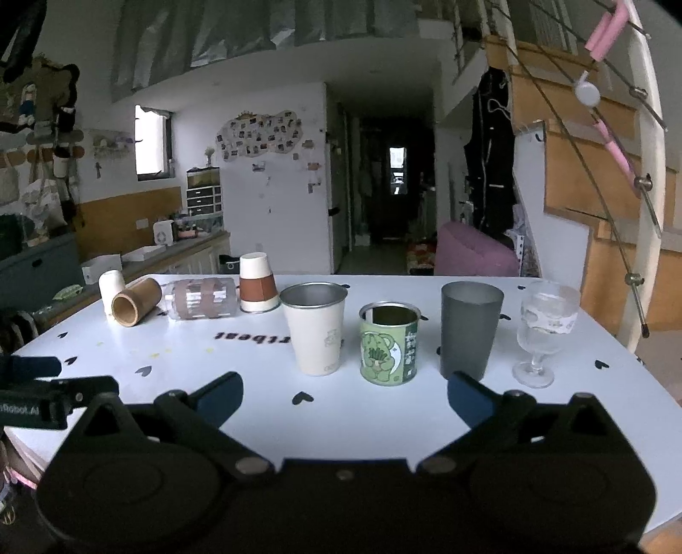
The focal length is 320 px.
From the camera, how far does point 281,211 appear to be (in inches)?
114.24

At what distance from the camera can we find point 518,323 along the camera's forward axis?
49.0 cm

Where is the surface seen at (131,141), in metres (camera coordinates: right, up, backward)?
(-1.918, 1.364, -2.084)

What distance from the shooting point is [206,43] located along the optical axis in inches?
59.45

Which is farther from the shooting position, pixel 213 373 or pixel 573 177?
pixel 573 177

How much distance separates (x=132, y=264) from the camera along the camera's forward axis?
6.139 feet

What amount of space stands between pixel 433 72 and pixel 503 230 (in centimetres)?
193.7

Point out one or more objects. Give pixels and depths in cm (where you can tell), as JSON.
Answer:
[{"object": "white metal cup", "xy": [316, 328], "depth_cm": 35.3}, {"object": "grey tumbler", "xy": [469, 330], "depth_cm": 32.4}, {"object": "stemmed glass", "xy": [544, 330]}, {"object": "green tin", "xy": [389, 343], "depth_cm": 34.1}]

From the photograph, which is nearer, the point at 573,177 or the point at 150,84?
the point at 573,177

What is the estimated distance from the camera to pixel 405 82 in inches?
94.23

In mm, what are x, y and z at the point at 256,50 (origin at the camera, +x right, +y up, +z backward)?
(-597, 1589, -1540)

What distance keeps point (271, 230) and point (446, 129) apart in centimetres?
188.7

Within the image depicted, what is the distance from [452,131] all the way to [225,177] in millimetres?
2171

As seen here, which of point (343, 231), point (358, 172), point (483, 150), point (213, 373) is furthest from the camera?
point (358, 172)

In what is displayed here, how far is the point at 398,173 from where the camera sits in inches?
166.34

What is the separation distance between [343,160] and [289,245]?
1.231 metres

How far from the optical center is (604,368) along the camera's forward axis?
0.335 meters

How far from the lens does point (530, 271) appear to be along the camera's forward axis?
2.826ft
